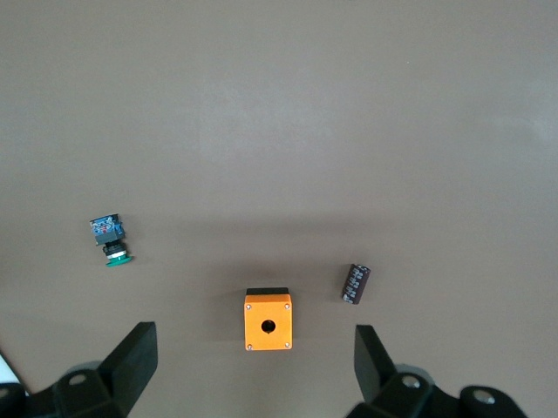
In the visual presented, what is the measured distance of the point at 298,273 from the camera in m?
0.569

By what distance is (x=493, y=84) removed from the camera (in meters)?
0.544

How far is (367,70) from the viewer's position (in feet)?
1.744

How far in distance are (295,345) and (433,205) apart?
0.337 meters

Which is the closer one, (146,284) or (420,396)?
(420,396)

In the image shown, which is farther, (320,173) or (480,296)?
(480,296)

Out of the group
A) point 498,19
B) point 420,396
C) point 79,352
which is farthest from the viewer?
point 79,352

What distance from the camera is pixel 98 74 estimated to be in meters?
0.513

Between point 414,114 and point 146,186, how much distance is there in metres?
0.448

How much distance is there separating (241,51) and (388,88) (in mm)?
239

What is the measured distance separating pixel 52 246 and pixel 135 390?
521 mm

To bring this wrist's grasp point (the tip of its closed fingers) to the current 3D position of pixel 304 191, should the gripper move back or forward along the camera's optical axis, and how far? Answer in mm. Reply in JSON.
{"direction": "forward", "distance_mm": 388}

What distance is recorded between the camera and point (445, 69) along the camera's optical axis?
1.763 feet

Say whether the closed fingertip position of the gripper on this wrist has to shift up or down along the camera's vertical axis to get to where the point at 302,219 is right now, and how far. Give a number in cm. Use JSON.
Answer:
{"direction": "up", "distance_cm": 4.4}

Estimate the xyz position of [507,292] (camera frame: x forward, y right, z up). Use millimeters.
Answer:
(591, 401, -145)

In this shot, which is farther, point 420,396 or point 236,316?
point 236,316

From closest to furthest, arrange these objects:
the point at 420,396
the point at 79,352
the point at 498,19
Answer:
the point at 420,396, the point at 498,19, the point at 79,352

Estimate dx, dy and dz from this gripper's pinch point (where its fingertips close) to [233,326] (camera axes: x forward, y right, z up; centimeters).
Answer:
(41.1, -7.1, -14.0)

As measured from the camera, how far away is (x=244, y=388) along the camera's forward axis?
1.937ft

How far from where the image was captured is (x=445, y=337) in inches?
23.49

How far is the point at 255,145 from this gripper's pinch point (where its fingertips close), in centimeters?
40.9

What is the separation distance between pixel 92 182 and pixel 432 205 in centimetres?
55.5

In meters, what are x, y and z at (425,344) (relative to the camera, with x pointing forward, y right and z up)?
(0.597, 0.256, -0.239)

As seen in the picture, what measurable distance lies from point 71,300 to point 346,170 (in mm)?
504

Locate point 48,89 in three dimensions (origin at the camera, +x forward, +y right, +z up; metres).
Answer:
(0.512, -0.357, 0.186)

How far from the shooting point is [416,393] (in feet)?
0.325

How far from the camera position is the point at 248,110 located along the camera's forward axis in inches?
20.89
